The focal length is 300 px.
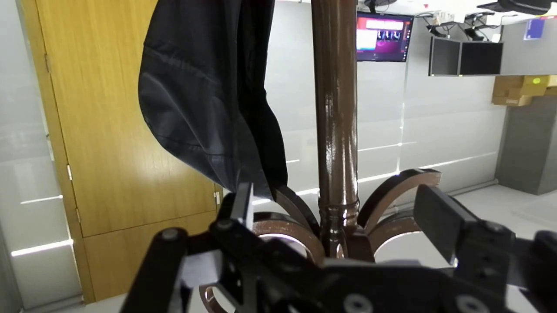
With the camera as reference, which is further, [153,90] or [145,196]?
[145,196]

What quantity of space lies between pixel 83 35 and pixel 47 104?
0.458 m

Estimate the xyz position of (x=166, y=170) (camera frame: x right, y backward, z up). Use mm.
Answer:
(-771, -2144, -105)

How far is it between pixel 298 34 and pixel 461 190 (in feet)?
9.877

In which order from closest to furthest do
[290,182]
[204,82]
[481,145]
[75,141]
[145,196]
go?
[204,82], [75,141], [145,196], [290,182], [481,145]

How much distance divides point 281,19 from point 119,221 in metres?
1.911

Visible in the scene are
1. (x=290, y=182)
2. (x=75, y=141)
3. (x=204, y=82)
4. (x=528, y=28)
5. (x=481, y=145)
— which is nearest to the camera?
(x=204, y=82)

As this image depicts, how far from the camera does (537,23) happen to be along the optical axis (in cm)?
310.1

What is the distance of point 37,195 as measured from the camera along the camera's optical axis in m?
1.879

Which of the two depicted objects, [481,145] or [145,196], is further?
[481,145]

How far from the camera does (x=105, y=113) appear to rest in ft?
6.232

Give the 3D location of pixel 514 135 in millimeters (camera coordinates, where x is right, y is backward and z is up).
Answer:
(3076, -3817, 265)

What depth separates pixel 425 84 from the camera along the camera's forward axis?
3.148m

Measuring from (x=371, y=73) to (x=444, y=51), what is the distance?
79.0 centimetres

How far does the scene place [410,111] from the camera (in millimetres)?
3153

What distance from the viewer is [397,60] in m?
2.493

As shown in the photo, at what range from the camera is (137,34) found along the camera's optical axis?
1.891 meters

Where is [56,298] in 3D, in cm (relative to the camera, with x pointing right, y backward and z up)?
(-149.6, -204.9, -97.8)

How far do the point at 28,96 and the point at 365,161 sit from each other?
2756mm

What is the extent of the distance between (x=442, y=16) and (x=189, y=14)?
3155mm

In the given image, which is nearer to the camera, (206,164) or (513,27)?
(206,164)

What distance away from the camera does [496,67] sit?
10.672ft

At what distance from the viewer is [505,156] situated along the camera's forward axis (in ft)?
12.931
